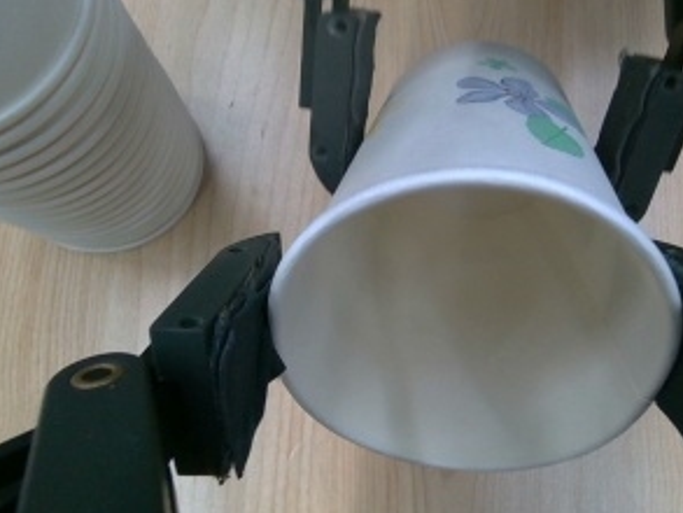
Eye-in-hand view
Input: Depth reading at the point at (x=131, y=220)? Answer in a sentence.
Output: Its depth is about 180 mm.
Input: What's the camera depth reading for the point at (x=12, y=378)? Answer in a sentence.
Output: The point at (x=12, y=378) sits about 192 mm away.
Input: Quick sanity check: the point at (x=597, y=458) more than 82 mm out from the camera?
Output: Yes
Input: In this picture, how far from the camera is the point at (x=75, y=271)? Tell me briefly.
Output: Somewhere near 200 mm.
Input: distance camera the point at (x=264, y=157)
Answer in a sentence.
Output: It's 208 mm away.
Input: Estimate, in the real 3D scene, the distance from the point at (x=131, y=220) to the point at (x=597, y=458). Tell me briefly.
Output: Just about 191 mm.
